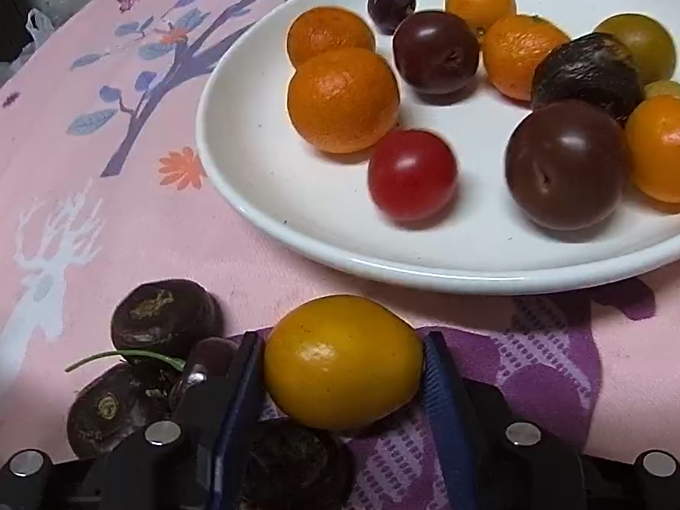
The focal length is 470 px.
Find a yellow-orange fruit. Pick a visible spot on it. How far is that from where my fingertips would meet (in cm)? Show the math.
Where the fingertips would meet: pixel (349, 356), depth ≈ 12.9 cm
Yellow-orange fruit: pixel (343, 361), depth ≈ 10.5 cm
Ahead = object depth - fingertip depth = 10.5 - 12.9 = -2.4 cm
Right of the fingertips ≈ -0.2 cm
Down from the fingertips ≈ -0.6 cm
Distance = sqrt(ahead^2 + right^2 + down^2) = sqrt((-2.4)^2 + (-0.2)^2 + (-0.6)^2) = 2.5 cm
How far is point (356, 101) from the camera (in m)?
0.17
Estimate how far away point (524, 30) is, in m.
0.17
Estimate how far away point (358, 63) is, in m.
0.17
